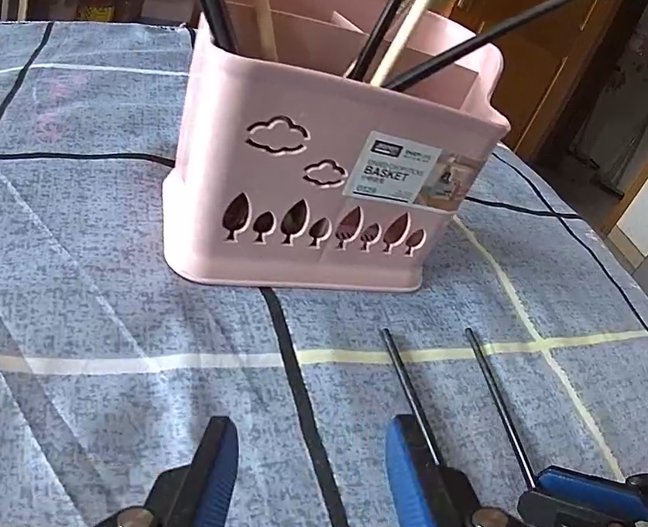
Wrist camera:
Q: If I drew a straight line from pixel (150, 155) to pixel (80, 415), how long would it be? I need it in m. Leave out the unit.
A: 0.185
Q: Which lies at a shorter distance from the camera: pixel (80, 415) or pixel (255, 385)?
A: pixel (80, 415)
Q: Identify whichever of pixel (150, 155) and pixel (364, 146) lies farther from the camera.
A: pixel (150, 155)
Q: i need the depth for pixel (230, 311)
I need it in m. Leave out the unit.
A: 0.212
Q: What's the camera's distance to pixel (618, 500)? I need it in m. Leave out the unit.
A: 0.160
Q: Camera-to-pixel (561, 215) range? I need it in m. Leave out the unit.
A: 0.450
